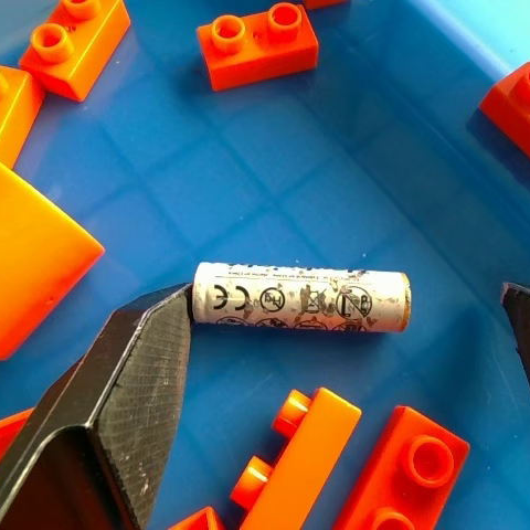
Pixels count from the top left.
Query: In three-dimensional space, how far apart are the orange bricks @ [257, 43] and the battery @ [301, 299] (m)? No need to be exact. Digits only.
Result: 0.08
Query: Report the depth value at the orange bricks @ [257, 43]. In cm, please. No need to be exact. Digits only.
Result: 12
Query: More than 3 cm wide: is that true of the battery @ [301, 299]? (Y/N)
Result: N
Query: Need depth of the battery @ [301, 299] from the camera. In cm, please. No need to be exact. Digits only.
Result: 10
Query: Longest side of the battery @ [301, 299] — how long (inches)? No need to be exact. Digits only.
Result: 2
